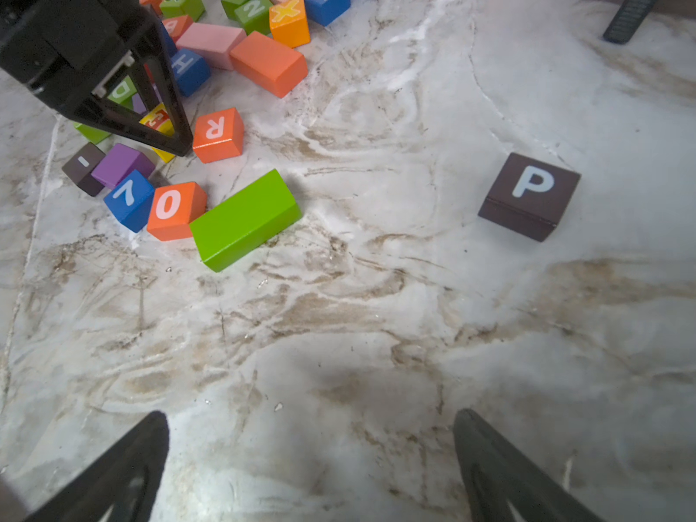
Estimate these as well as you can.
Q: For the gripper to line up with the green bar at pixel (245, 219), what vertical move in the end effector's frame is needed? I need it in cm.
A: 3.4 cm up.
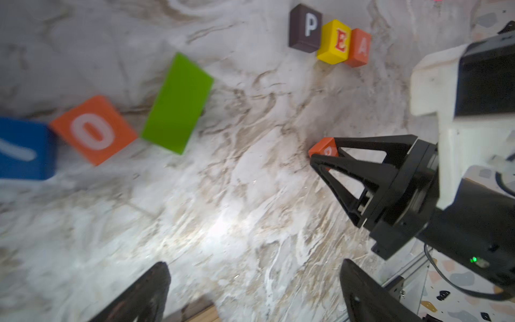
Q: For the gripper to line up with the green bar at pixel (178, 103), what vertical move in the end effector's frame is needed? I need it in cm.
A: 6.8 cm up.
